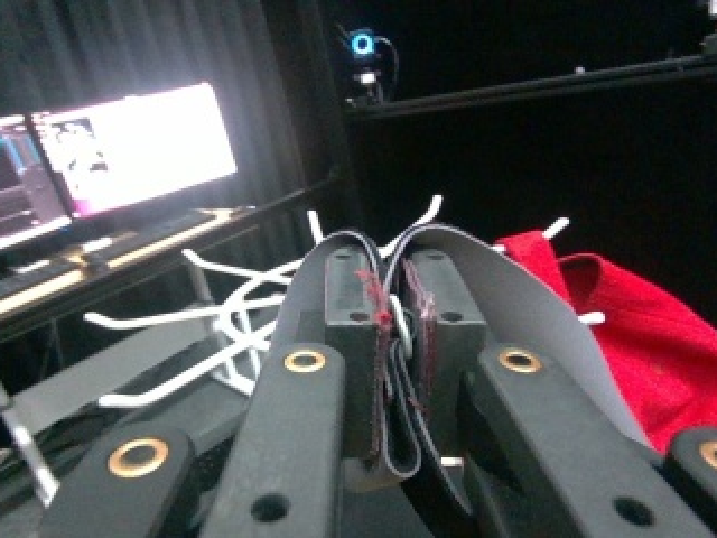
Operator: Checking: how far is the spot at pixel column 541, row 70 from my camera right now? Use a full sentence.
Robot: The estimated depth of the spot at pixel column 541, row 70 from the camera is 137 cm.
Operator: Checking: how far is the spot at pixel column 330, row 377 from my camera right now? Use a full sentence.
Robot: The estimated depth of the spot at pixel column 330, row 377 from the camera is 7 cm.
Operator: Checking: how far is the spot at pixel column 292, row 88 from my camera right now? Use a full sentence.
Robot: The estimated depth of the spot at pixel column 292, row 88 from the camera is 158 cm.
